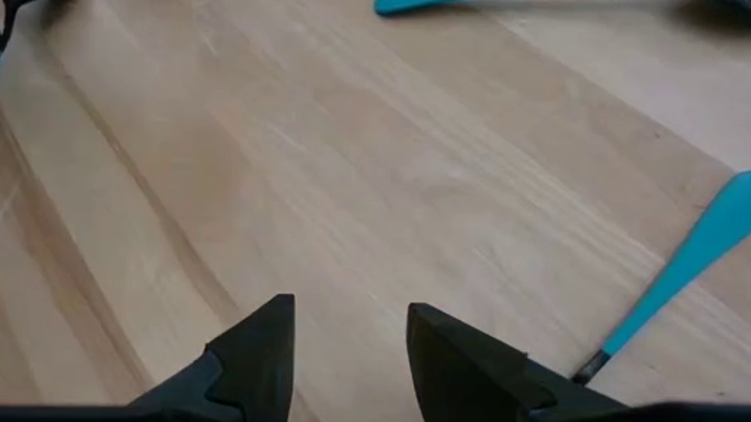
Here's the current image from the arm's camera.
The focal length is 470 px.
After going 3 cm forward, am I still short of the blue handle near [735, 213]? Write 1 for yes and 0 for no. 1
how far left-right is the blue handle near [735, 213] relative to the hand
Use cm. The side-to-side move that centers the gripper on the blue handle near [735, 213] is 14.9 cm right.
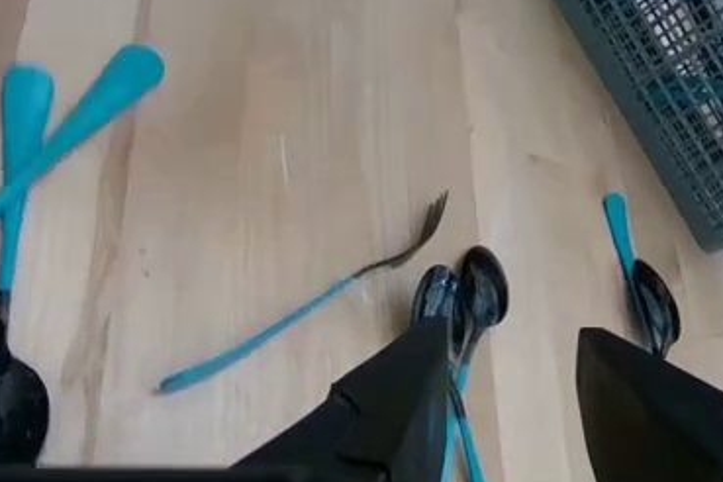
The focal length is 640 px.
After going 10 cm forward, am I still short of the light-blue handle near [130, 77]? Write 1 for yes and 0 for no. 1
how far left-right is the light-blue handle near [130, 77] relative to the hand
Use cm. The side-to-side move that centers the gripper on the light-blue handle near [130, 77] is 15.9 cm left.
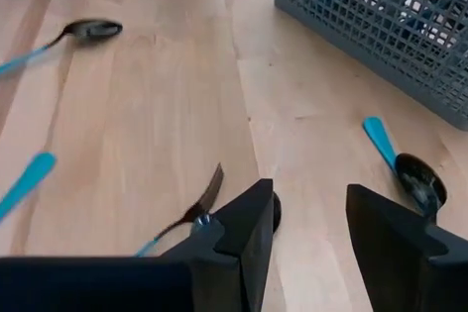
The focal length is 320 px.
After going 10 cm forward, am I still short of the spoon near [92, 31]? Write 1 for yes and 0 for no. 1
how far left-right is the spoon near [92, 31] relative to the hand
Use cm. The side-to-side move that centers the gripper on the spoon near [92, 31] is 23.9 cm left.
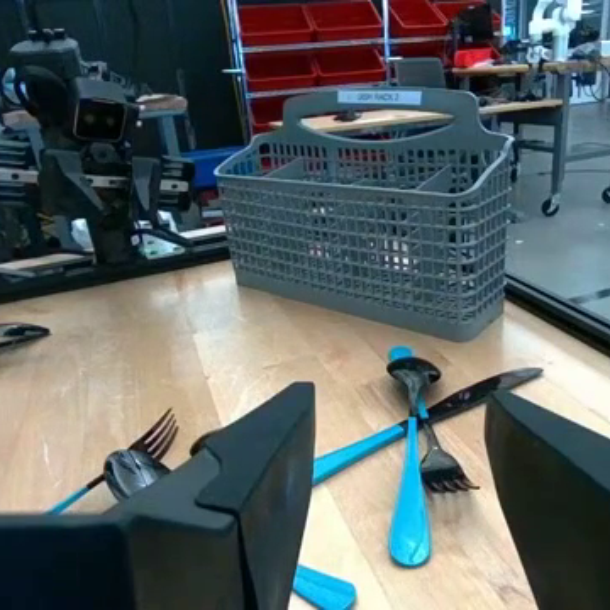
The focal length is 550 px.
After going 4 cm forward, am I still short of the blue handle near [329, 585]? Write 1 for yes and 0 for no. 1
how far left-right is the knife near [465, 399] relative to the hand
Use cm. The side-to-side move that centers the gripper on the knife near [465, 399] is 6.9 cm right.
